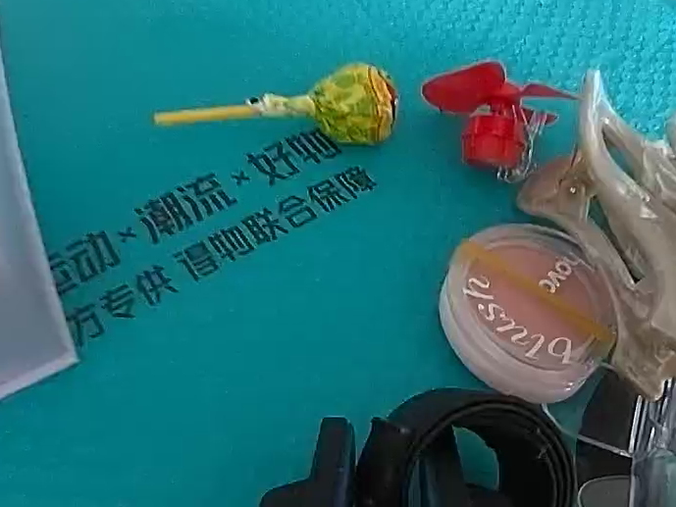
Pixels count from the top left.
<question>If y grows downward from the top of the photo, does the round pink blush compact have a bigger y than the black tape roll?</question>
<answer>no</answer>
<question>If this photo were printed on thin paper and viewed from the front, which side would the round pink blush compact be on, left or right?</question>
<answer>right</answer>
